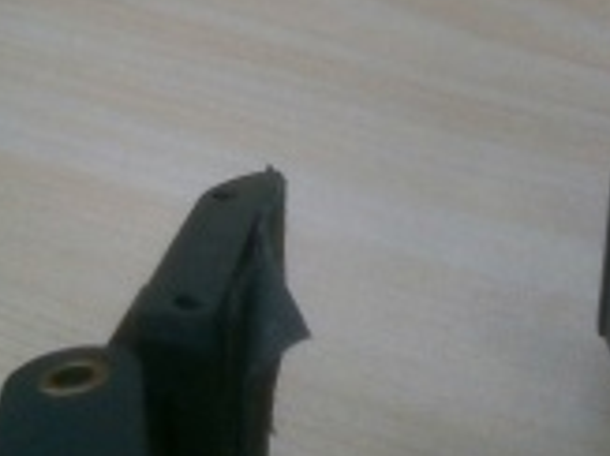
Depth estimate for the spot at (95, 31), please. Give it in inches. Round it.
From the viewpoint of this photo, the spot at (95, 31) is 8 inches away.
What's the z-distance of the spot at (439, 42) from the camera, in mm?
The camera is separated from the spot at (439, 42) by 166 millimetres.
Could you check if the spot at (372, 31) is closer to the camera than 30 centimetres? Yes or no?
yes
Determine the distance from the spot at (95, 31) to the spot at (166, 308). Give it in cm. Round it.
The direct distance between the spot at (95, 31) and the spot at (166, 308) works out to 14 centimetres.
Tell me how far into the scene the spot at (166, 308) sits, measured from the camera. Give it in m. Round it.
Seen from the camera, the spot at (166, 308) lies at a depth of 0.07 metres.
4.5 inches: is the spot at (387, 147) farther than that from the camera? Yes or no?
yes
